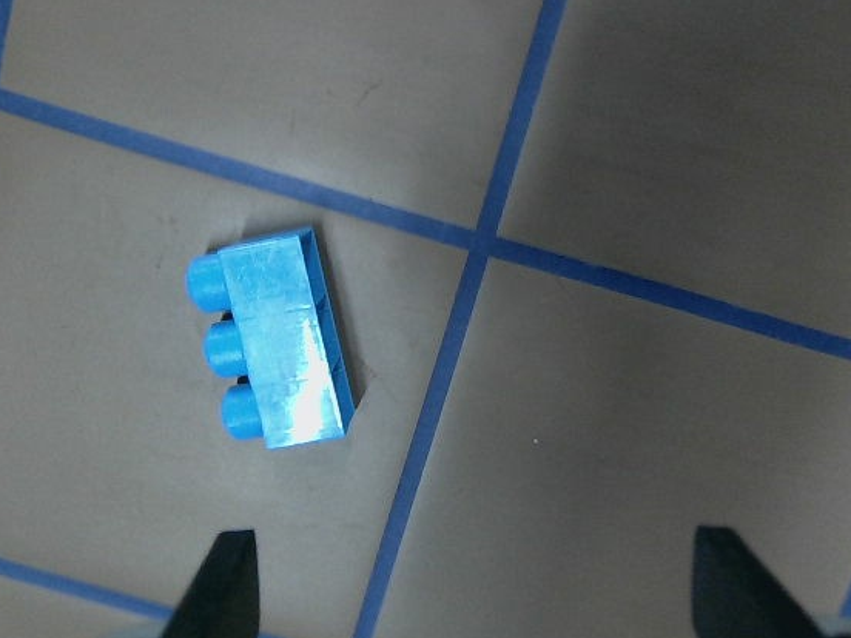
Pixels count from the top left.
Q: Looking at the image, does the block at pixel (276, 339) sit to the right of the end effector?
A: no
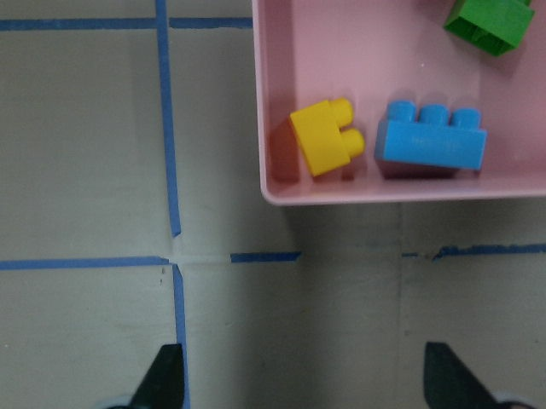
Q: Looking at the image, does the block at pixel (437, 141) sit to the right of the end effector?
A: yes
